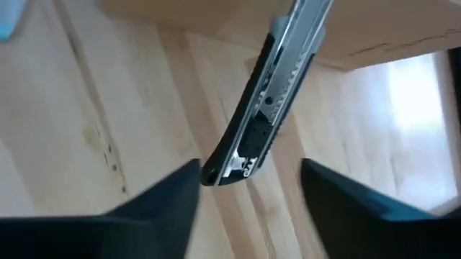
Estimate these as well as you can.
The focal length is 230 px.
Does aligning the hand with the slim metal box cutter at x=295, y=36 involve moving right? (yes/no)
Yes
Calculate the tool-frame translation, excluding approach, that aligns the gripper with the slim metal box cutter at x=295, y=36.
Right 0.025m; up 0.059m
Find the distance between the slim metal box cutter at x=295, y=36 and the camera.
0.127m
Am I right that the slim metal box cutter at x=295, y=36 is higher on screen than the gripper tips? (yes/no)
Yes
